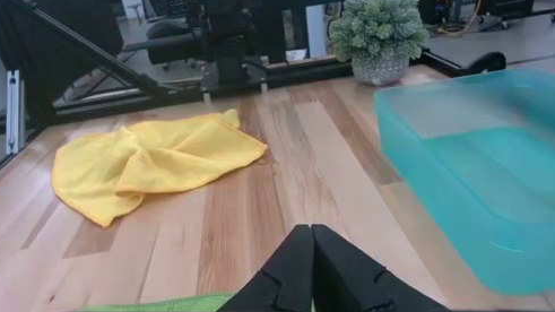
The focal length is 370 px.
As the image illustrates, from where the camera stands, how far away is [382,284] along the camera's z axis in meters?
0.067

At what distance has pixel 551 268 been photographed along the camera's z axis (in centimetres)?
22.8

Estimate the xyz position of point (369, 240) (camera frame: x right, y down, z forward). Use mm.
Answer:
(77, 71, 307)

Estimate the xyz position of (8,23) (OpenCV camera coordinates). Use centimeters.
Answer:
(-43.7, -21.5, 59.6)

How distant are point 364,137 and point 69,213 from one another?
365mm

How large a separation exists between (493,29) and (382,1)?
3774mm

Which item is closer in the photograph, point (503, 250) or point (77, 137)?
point (503, 250)

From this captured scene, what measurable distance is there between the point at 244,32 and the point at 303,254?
0.629 m

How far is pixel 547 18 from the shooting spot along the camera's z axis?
3756 mm

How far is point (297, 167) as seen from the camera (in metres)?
0.431

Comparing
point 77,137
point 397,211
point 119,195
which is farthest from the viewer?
point 77,137

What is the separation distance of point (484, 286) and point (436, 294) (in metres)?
0.034

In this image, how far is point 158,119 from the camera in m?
0.637

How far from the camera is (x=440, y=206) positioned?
301mm

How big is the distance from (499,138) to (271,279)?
44.7 centimetres

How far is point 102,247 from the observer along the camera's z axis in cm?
34.5

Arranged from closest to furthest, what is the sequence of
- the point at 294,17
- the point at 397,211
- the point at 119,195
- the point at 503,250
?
the point at 503,250, the point at 397,211, the point at 119,195, the point at 294,17

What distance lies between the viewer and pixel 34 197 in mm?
449

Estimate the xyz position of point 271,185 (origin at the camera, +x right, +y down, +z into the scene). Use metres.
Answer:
(-0.006, 0.033, 0.403)

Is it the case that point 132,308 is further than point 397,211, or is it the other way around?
point 397,211

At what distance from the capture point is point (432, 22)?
143.07 inches

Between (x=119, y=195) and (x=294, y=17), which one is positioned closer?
(x=119, y=195)

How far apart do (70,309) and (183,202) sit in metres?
0.148
